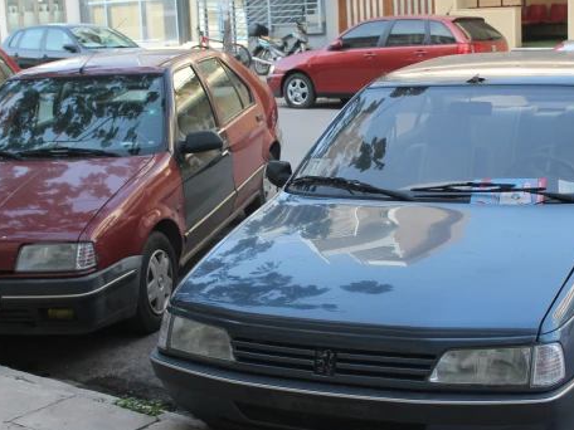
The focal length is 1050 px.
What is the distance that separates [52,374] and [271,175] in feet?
5.59

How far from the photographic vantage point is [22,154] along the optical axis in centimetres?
670

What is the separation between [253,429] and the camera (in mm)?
4116

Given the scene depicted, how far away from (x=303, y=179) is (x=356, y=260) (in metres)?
1.10

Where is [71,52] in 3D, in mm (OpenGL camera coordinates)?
(-4208, 3177, -20452)

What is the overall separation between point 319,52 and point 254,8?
10500 millimetres

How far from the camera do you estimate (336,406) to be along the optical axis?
3.80 metres

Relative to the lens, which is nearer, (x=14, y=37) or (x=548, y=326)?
(x=548, y=326)

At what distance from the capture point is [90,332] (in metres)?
5.81

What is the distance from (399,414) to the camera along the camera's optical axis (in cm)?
371

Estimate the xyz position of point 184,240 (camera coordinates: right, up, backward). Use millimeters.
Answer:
(-646, -163, -6593)

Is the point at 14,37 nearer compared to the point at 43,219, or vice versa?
the point at 43,219

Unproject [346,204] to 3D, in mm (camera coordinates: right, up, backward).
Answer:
(283, 51, -4947)

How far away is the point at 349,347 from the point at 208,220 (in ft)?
10.9

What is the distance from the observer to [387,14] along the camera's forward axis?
80.9 ft

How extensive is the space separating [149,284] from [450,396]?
2.84 m

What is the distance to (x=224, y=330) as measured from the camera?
4.07 metres

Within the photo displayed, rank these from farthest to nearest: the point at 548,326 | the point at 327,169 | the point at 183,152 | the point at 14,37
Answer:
the point at 14,37 > the point at 183,152 > the point at 327,169 > the point at 548,326

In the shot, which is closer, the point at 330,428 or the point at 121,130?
the point at 330,428

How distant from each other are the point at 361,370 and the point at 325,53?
13.6m

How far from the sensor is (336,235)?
15.0 ft

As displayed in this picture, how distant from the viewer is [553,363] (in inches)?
143

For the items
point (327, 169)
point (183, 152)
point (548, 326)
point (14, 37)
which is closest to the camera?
point (548, 326)
